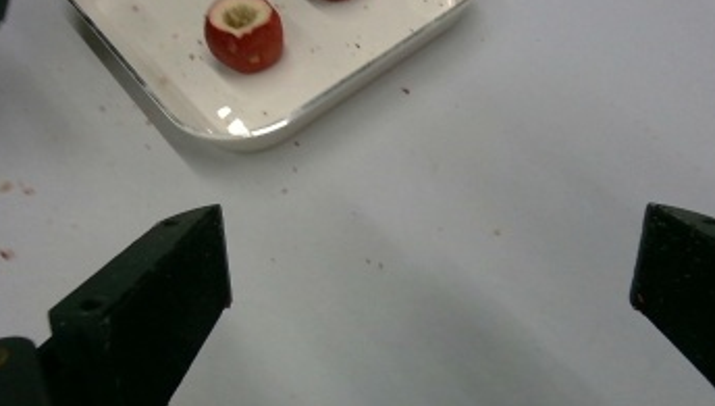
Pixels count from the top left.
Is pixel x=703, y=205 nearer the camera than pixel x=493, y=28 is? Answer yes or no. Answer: yes
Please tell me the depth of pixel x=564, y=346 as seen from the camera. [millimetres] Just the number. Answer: 137
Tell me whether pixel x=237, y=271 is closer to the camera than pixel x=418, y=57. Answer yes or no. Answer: yes
